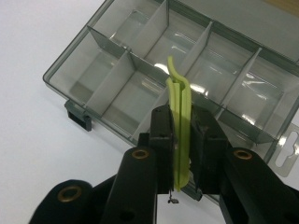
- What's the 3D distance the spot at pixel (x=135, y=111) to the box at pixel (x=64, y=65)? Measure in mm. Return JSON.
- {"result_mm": 79}
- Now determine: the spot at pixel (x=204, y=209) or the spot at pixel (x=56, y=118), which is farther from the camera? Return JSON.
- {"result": "spot at pixel (x=56, y=118)"}
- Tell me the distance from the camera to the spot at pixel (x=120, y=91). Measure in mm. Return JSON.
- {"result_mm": 217}
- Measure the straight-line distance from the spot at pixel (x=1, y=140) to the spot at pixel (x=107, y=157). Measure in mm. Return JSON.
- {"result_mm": 117}
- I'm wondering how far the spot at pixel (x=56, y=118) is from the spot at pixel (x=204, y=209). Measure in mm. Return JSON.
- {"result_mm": 174}
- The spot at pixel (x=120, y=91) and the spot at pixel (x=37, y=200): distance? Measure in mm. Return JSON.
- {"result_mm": 135}
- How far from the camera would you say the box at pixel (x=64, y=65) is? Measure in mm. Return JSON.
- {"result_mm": 194}
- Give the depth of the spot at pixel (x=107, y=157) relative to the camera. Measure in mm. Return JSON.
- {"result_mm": 203}
